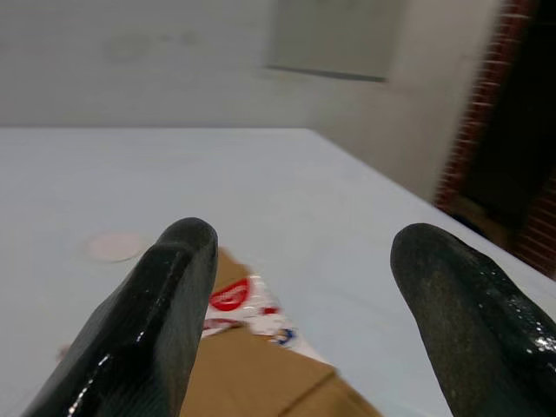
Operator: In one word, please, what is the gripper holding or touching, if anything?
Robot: Nothing
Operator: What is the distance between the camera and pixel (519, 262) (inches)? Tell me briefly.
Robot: 14.4 inches or so.
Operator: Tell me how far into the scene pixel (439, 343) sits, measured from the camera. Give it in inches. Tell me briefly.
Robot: Approximately 3.1 inches.
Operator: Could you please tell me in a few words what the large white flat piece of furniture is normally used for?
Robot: Putting things on
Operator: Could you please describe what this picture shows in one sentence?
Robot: Two dark, shiny gripper fingers reach over a white tabletop with a piece of brown cardboard and a crumpled white, red and blue wrapper-like item on it, with a pale wall and some brickwork behind.
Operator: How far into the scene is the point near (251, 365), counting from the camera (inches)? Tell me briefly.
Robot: Around 7.9 inches.
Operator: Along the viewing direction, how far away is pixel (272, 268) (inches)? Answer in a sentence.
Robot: That's 11.9 inches.
